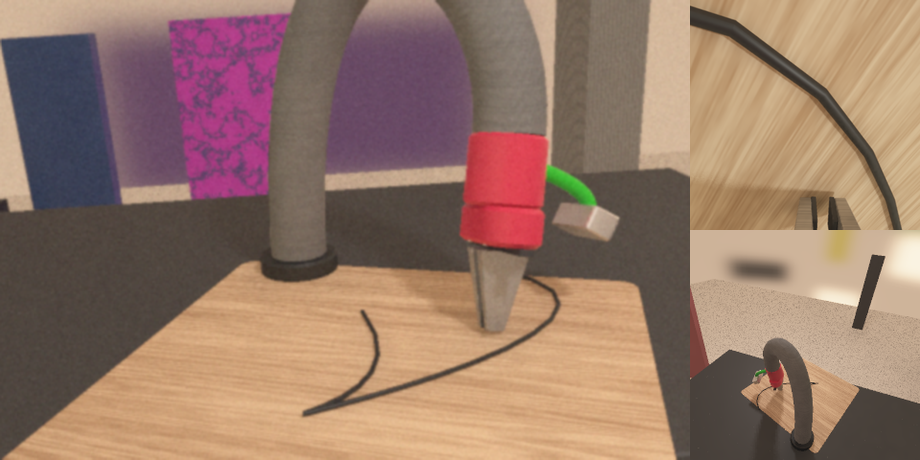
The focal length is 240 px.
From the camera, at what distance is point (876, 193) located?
121 millimetres

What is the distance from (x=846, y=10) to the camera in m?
0.071

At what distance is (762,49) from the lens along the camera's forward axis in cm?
6.7

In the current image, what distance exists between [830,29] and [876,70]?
0.075ft

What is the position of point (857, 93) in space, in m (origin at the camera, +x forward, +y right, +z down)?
(0.087, 0.019, -0.008)

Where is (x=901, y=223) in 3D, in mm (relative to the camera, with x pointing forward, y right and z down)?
(141, 57, 64)

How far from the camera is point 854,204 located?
12.2 centimetres

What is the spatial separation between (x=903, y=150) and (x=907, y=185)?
0.085ft

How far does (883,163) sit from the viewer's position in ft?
0.361

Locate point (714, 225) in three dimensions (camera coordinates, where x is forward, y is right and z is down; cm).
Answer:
(10.8, -4.1, 5.0)

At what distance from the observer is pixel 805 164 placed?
100 millimetres

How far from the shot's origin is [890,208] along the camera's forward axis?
12.3 cm

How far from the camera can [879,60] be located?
0.269 ft

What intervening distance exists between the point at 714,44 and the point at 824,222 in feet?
0.334

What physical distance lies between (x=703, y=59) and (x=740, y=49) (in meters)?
0.011

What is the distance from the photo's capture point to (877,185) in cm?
11.7
